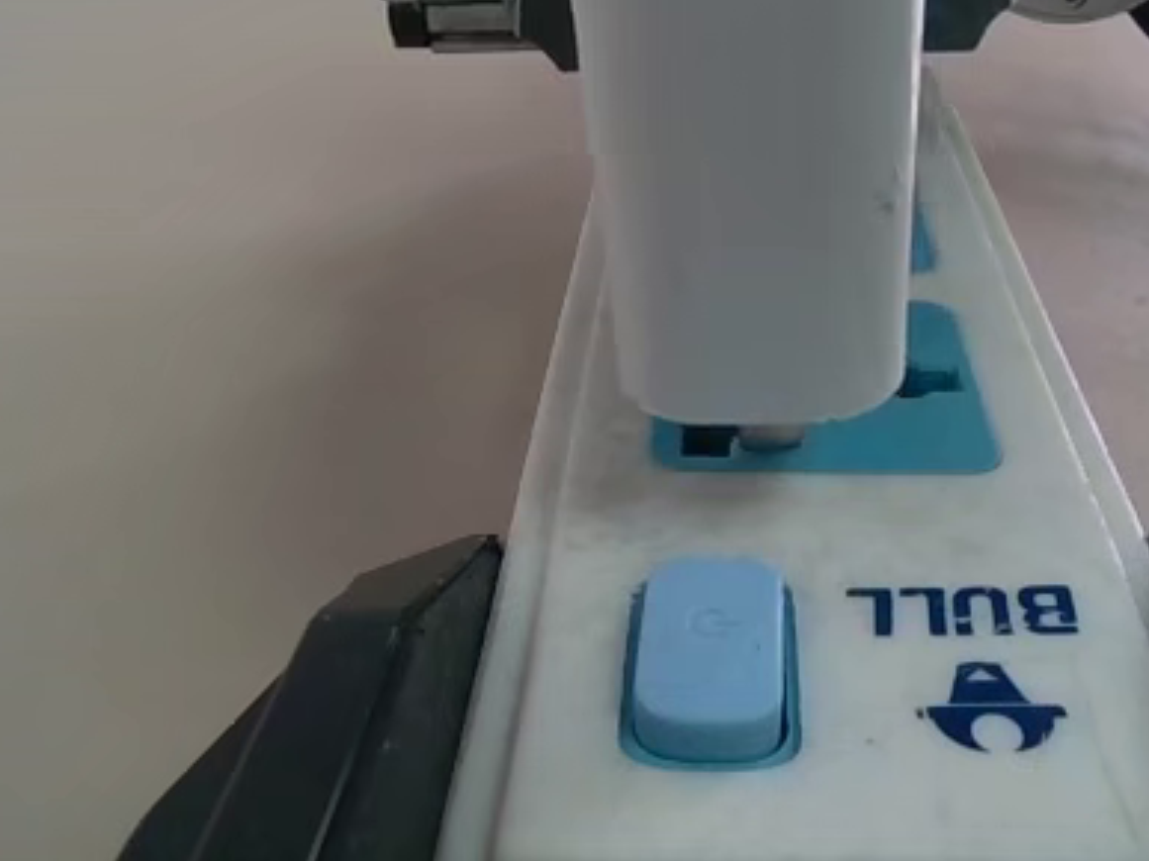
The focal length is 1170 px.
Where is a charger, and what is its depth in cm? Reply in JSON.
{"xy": [755, 69], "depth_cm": 7.4}
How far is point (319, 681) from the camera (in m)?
0.075
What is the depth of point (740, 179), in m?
0.079
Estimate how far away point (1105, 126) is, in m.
0.275
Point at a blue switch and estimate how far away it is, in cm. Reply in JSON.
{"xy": [705, 660], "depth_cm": 8.5}
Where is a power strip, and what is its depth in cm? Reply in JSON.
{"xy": [841, 782], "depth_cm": 8.0}
